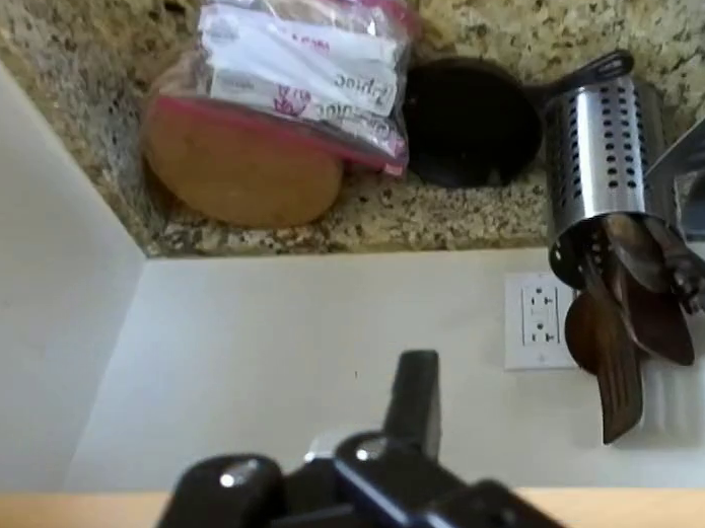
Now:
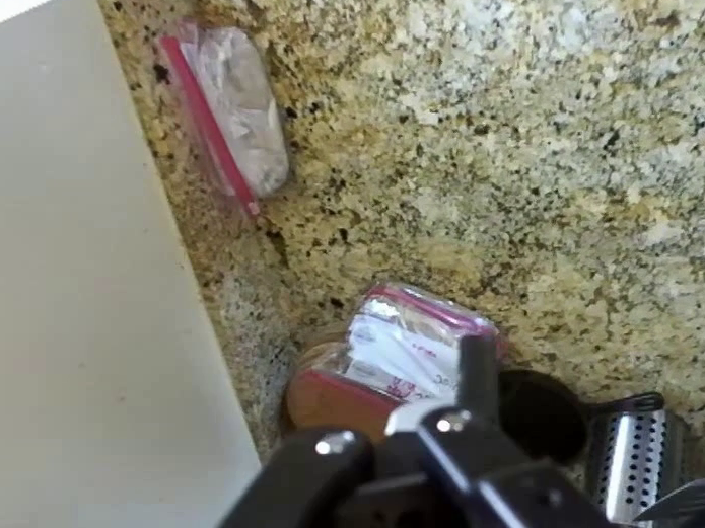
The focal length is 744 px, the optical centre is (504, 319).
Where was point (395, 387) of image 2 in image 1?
[283, 100]
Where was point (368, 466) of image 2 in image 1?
on the gripper
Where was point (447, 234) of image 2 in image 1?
out of view
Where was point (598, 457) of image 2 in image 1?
[562, 147]
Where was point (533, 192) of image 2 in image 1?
out of view
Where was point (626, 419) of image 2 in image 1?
[586, 95]
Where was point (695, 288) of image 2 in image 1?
out of view
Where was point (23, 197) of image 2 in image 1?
out of view
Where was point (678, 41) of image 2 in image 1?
out of view
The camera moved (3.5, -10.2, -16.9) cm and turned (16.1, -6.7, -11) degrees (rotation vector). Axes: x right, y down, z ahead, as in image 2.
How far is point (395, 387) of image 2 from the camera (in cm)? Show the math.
In image 1: (283, 100)
Lens distortion: small
Without the rotation = (283, 100) rotated by (-16.1, 6.7, 11) degrees = (406, 290)
Shift in y = 290 - 387 = -97 px
Pixels from centre = 290 - 319 = -29 px
Depth = (focal length × move down - pixels from centre × move ahead) / shift = (744 × (-10.2) - (-29) × (-16.9)) / (-97) = (-7588.8 - 490.1) / (-97) = -8078.9 / (-97) = 83.3 cm
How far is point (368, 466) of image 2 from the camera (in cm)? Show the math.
In image 1: it moves with the camera, so can't triangulate
Depth by eye ≈ 11.2 cm
